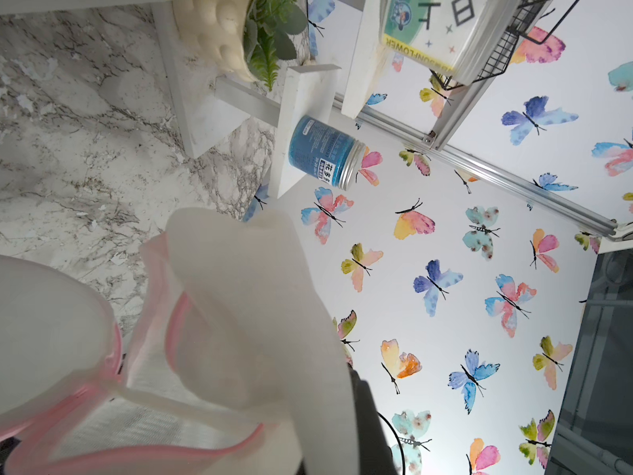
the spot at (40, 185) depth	27 cm.
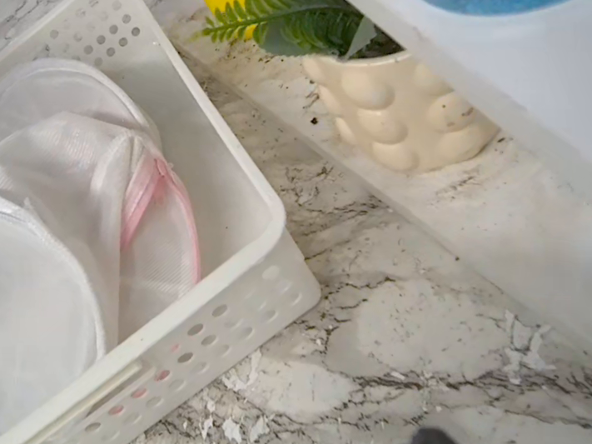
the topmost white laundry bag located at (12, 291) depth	29 cm.
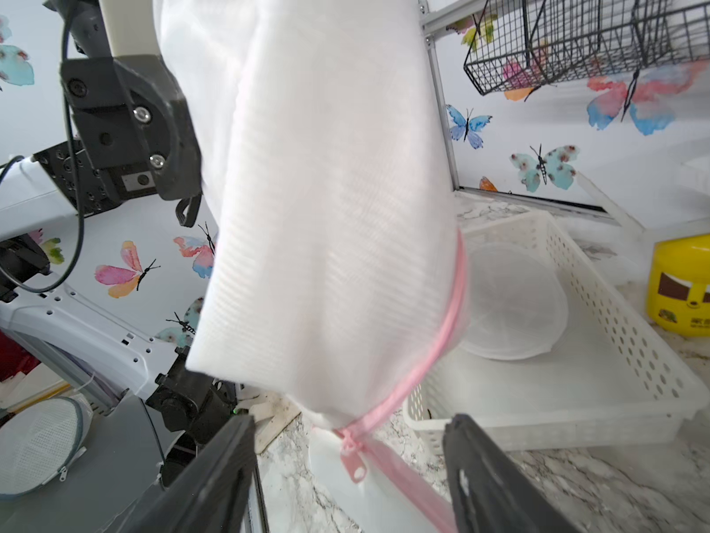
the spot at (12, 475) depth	52 cm.
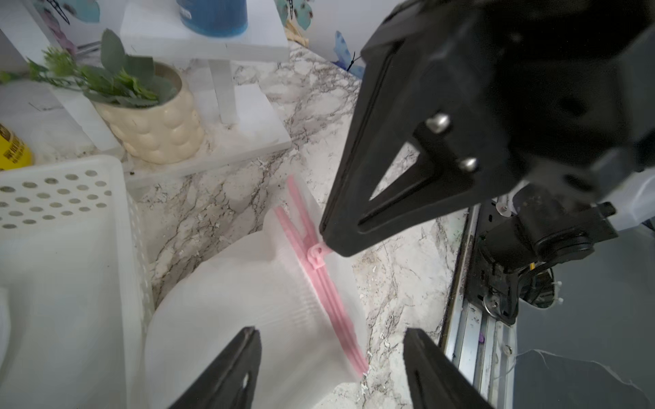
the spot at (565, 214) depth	25 cm.
